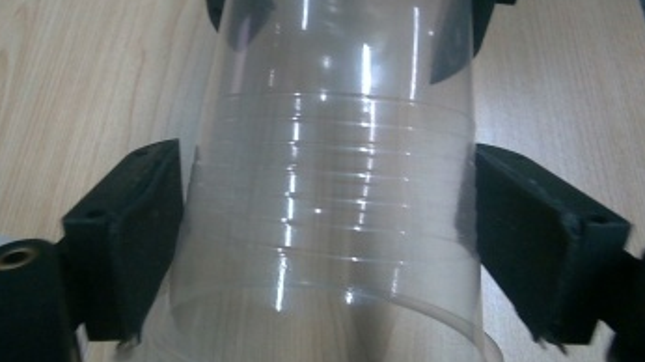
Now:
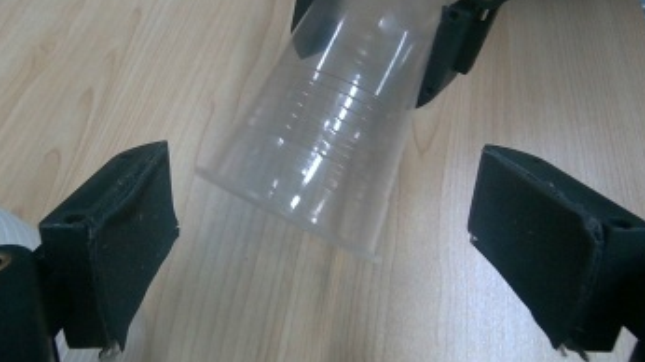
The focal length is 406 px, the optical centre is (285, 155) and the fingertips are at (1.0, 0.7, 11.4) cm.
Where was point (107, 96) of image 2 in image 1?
[23, 56]
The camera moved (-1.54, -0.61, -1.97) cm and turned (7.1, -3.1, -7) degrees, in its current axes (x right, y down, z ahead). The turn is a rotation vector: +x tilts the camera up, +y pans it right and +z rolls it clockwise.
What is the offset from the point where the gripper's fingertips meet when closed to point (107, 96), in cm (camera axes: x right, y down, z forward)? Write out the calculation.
In image 1: (23, 56)
Lens distortion: small
With the camera's turn undone = (23, 56) rotated by (-7.1, 3.1, 7) degrees = (69, 82)
Shift in x = 69 - 107 = -38 px
Pixels from centre = 69 - 285 = -216 px
Depth = (focal length · move right - pixels from centre · move ahead) / shift = (406 · (-1.54) - (-216) · (-1.97)) / (-38) = (-625.24 - 425.52) / (-38) = -1050.76 / (-38) = 27.7 cm
Right of the camera = (x - centre x) · depth / focal length = (107 - 285) · 27.7 / 406 = -12.1 cm
Down from the camera = (y - centre y) · depth / focal length = (96 - 155) · 27.7 / 406 = -4.0 cm
From the fingertips = (right, down, depth) - fingertips = (-12.1, -4.0, 27.7) - (1.0, 0.7, 11.4) = (-13.1, -4.7, 16.3) cm
Between the fingers? no
